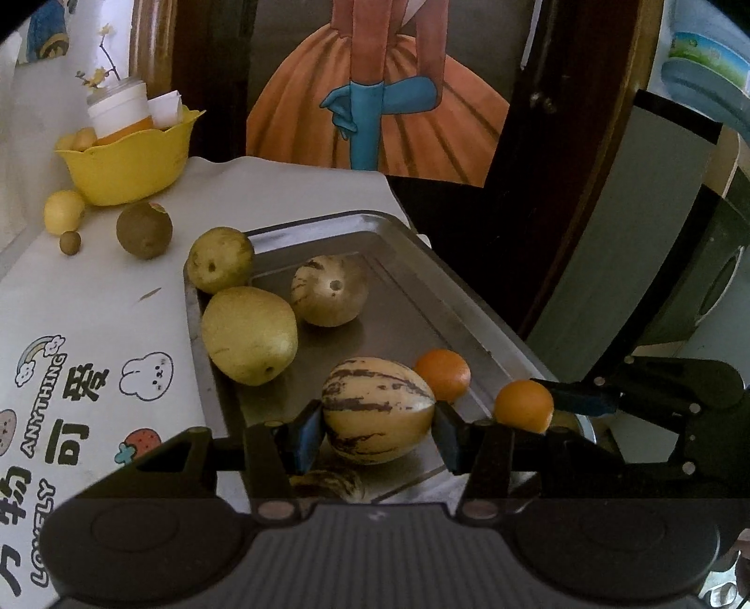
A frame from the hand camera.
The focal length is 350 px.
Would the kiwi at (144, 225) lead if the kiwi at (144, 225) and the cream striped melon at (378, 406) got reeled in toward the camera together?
No
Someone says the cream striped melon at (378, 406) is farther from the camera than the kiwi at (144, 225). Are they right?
No
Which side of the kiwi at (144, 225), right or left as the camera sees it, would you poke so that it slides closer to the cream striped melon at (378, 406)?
Left
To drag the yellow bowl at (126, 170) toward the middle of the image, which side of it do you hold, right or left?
Right
